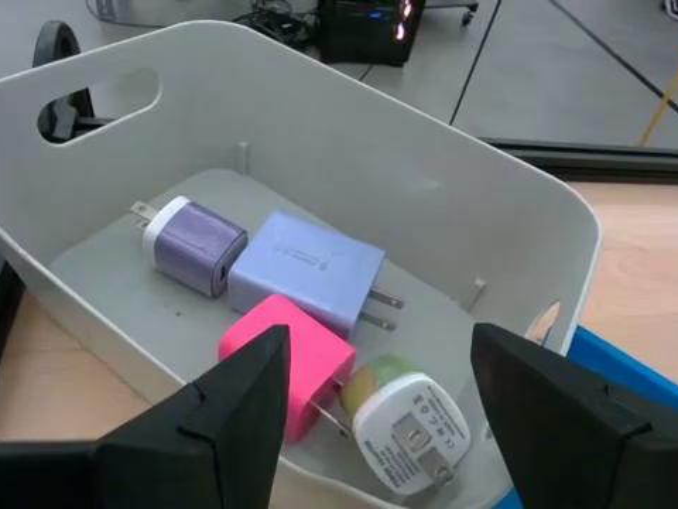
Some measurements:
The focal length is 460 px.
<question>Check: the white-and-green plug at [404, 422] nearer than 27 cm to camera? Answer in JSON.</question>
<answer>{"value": true}</answer>
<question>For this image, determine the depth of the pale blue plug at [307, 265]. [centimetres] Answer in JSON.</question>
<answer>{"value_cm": 19.1}</answer>
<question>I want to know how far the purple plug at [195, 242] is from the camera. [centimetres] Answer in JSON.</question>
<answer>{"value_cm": 19.2}</answer>
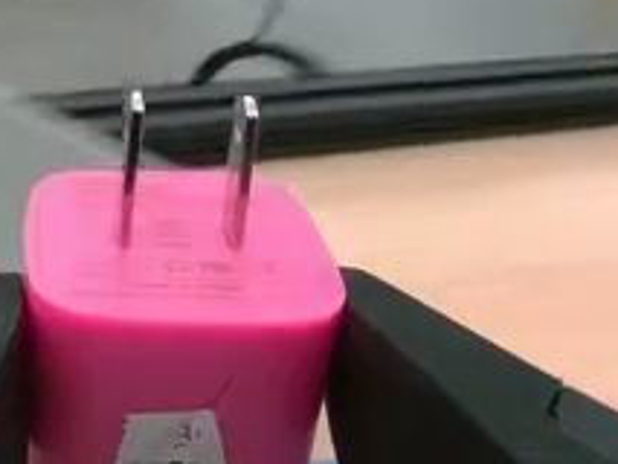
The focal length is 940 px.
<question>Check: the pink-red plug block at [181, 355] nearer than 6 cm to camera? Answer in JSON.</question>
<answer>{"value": false}</answer>
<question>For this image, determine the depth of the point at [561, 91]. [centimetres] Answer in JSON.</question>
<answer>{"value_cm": 38.7}</answer>
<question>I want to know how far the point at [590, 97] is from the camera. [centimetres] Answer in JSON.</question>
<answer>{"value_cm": 39.5}</answer>
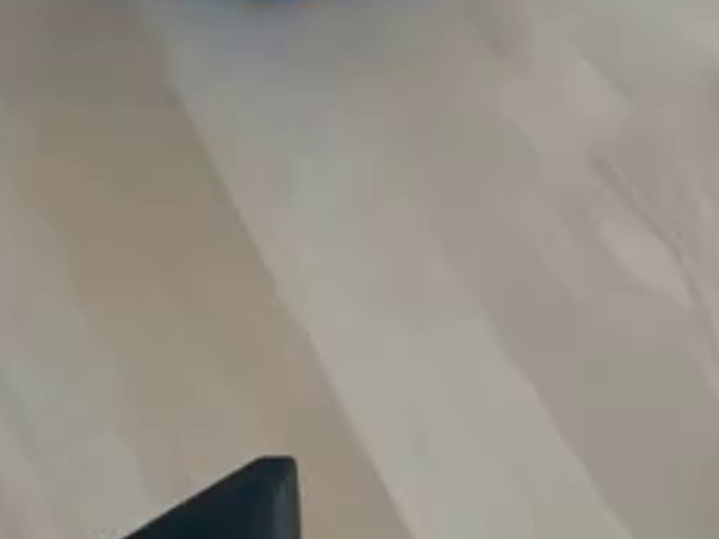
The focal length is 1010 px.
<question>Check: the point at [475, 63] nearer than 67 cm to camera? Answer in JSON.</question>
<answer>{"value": true}</answer>
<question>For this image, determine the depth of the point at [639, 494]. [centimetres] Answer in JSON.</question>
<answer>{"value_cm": 22.8}</answer>
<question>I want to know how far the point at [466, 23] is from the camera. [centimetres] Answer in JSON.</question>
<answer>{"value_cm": 34.8}</answer>
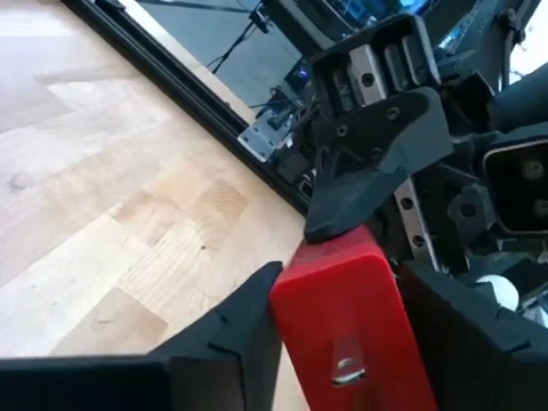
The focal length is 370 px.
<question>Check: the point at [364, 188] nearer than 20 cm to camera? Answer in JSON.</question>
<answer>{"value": true}</answer>
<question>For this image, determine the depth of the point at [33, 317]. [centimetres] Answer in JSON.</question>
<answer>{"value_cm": 22.9}</answer>
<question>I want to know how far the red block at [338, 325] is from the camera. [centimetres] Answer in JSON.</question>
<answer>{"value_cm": 8.0}</answer>
